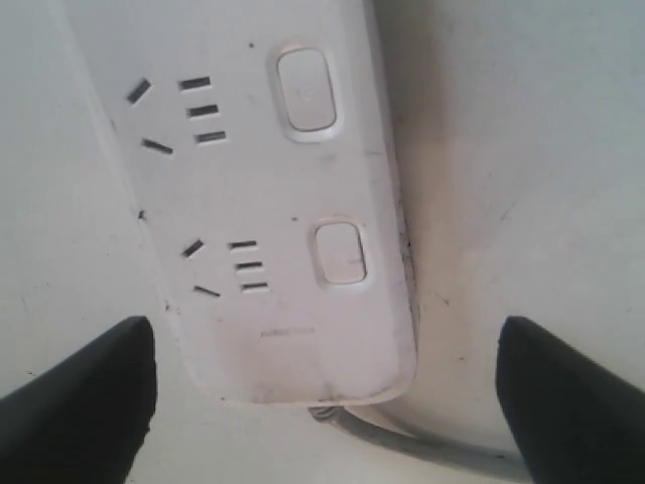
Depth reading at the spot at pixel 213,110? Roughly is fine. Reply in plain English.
That's 117 mm.
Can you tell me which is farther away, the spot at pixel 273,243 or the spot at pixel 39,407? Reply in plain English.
It's the spot at pixel 273,243.
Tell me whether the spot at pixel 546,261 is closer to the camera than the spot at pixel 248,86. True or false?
False
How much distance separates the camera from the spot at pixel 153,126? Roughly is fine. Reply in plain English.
Around 121 mm.
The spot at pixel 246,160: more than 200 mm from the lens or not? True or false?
False
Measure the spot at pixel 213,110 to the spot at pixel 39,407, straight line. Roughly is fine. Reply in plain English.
Roughly 70 mm.
